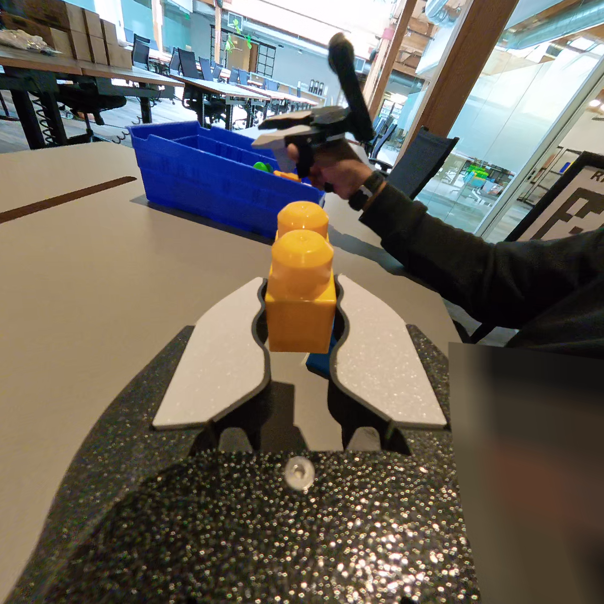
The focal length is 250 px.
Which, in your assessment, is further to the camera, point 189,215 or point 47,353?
point 189,215

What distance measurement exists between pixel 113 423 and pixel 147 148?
42.3cm

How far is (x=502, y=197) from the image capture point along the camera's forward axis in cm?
254.1

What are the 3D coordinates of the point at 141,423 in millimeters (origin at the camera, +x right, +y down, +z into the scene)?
(-39, 30, 62)

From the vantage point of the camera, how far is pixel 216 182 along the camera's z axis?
14.88 inches

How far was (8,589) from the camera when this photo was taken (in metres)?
0.113

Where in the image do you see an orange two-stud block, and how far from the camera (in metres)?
(299, 314), 0.114 metres

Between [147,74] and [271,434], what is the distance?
3227mm

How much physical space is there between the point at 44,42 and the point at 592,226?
277.8 centimetres

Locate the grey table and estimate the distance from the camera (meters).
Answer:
[98,294], 0.250 meters

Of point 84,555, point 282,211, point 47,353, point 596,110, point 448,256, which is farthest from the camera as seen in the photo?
point 596,110

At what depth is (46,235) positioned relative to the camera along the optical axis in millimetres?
293

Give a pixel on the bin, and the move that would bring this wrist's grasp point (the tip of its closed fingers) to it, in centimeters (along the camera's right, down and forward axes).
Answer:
[196, 182], offset (-15.9, -17.0, 23.9)

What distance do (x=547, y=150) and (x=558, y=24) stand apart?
2.526 m

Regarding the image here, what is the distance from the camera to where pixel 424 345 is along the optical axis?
0.087 m

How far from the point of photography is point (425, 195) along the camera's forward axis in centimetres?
417.1

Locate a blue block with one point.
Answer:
(321, 359)

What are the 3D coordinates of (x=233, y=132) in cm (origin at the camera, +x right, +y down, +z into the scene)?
(-13.9, -34.3, 51.4)

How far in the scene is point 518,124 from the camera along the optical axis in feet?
8.819

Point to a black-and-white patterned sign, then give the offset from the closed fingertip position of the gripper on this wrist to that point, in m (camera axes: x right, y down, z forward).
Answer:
(568, 209), offset (0.667, -0.222, 0.489)

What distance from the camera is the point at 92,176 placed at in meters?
0.434

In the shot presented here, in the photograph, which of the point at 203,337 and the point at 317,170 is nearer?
the point at 203,337
